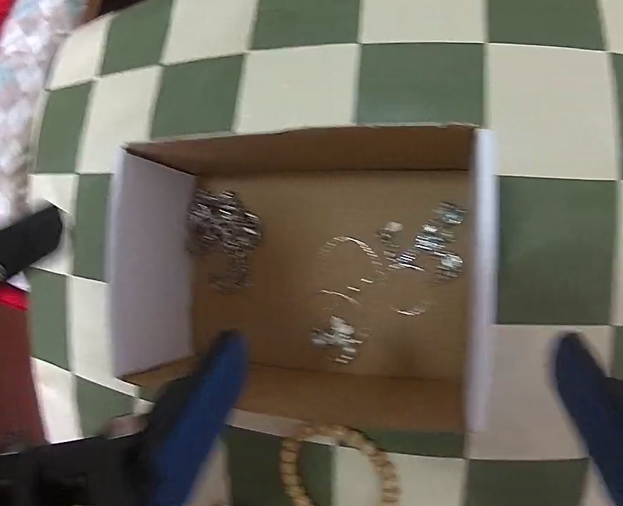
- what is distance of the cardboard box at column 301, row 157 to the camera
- Approximately 20.6 cm.
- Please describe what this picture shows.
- An open cardboard box holding several pieces of silver-coloured jewellery rests on a green and cream checkered surface, with a beaded gold-coloured loop beside it and dark and blue gripper parts at the edges.
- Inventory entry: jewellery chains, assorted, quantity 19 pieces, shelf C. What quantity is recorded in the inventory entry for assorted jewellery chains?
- 19 pieces
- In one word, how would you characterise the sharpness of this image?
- Blurry
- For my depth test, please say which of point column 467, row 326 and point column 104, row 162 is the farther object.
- Point column 104, row 162.
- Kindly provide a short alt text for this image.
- Silver-coloured jewellery lies in an open box on a checkered surface.
